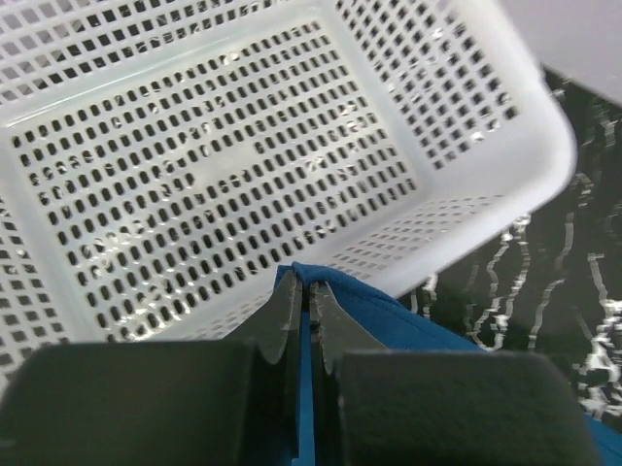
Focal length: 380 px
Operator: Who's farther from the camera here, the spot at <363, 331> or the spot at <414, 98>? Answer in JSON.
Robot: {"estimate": "spot at <414, 98>"}
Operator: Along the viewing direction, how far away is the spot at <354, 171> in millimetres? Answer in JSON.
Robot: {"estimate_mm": 306}
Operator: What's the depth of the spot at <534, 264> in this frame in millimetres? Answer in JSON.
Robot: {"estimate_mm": 314}
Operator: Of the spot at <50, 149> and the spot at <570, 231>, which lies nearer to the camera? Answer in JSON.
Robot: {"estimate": "spot at <50, 149>"}
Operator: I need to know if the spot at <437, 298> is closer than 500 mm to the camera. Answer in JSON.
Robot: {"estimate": true}
